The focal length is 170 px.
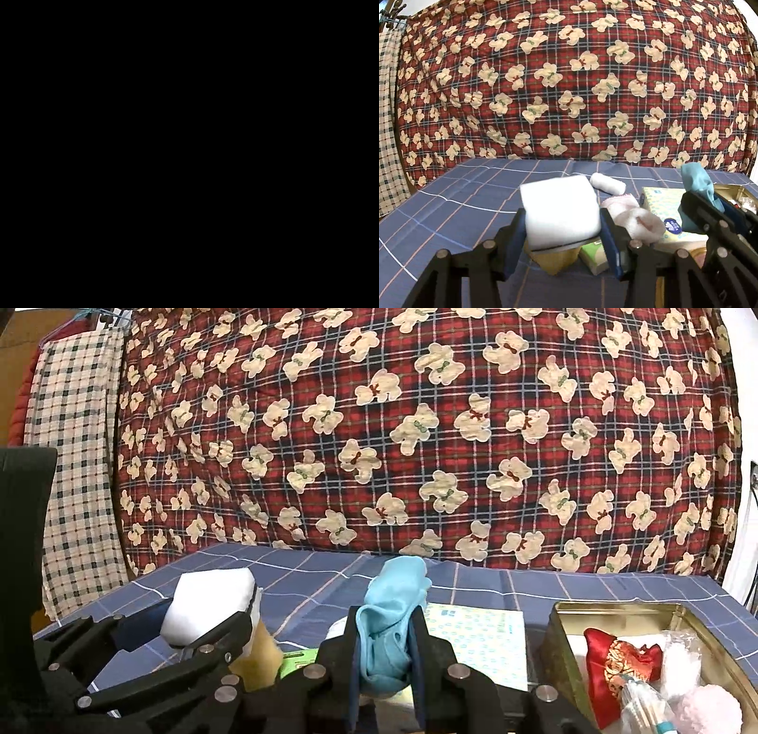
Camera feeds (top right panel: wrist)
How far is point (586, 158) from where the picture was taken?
0.50 m

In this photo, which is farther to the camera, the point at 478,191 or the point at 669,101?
the point at 669,101

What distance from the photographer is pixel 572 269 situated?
6.37 inches

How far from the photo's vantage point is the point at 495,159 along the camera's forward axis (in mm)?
515

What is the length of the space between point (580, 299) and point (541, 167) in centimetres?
36.5

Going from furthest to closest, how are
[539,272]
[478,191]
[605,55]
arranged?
[605,55] > [478,191] > [539,272]

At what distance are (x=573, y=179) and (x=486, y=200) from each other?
0.798 feet

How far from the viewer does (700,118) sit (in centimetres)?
42.1

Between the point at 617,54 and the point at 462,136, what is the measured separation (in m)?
0.59

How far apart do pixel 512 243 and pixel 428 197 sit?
0.36 metres

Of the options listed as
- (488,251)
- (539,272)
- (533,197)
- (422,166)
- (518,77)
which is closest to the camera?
(488,251)

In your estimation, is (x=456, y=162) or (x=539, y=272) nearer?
(x=539, y=272)

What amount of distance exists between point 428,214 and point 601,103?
489mm

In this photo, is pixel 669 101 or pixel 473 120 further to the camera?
pixel 473 120

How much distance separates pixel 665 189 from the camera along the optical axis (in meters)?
0.24

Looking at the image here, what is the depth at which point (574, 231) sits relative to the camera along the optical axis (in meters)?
0.10

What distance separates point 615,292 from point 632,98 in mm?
441

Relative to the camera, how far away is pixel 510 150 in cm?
52.5

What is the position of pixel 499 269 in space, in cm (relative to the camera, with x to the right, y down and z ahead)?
(-3.1, 5.1, 5.7)

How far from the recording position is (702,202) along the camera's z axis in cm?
8.4

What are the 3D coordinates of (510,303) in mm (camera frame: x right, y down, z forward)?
(-58, 151, 109)

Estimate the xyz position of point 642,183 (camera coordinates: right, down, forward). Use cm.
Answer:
(18.4, 7.1, 37.5)

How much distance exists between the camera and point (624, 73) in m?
0.39
